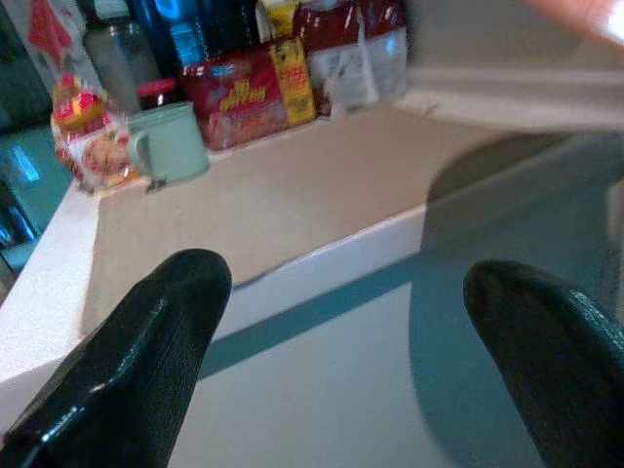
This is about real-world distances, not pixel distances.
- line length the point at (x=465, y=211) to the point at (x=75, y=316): 26.1 cm.
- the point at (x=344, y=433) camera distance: 33.9 cm.
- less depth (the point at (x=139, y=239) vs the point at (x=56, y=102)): The point at (x=139, y=239).
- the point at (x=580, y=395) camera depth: 6.5 cm.
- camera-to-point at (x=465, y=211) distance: 27.6 cm.
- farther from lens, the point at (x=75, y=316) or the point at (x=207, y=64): The point at (x=207, y=64).
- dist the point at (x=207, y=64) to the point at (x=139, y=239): 31.2 cm.
